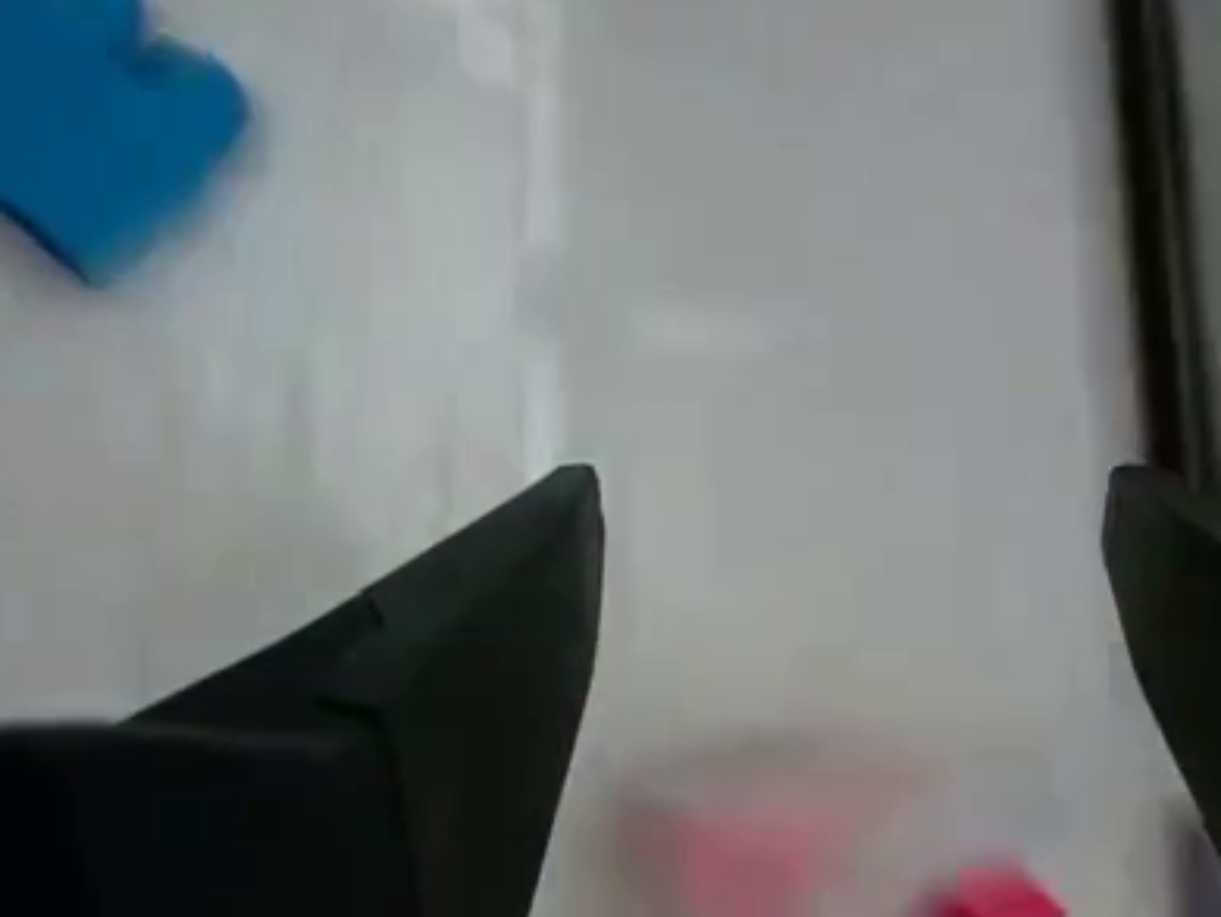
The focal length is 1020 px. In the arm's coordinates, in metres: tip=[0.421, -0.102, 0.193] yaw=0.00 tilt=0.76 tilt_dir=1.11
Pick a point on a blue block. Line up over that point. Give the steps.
Blue block: at (54, 73)
Where the gripper would land: (522, 622)
Offset right in the image ≈ -0.122 m
Offset up in the image ≈ 0.115 m
Image right, in the arm's axes = (cos(yaw), sin(yaw)) = (cos(0.00), sin(0.00)) = (1.000, 0.000)
Image up, in the arm's axes = (-sin(yaw), cos(yaw)) = (0.000, 1.000)
Move = offset right × image right + offset up × image up = -0.122 × (1.000, 0.000) + 0.115 × (0.000, 1.000) = (-0.122, 0.115) m
New position = tip + move = (0.421, -0.102) + (-0.122, 0.115) = (0.299, 0.013) m
Length of the move = √((-0.122)² + 0.115²) = 0.168 m
Lined up already (within 0.02 m)? 0.168 ≥ 0.02, so no
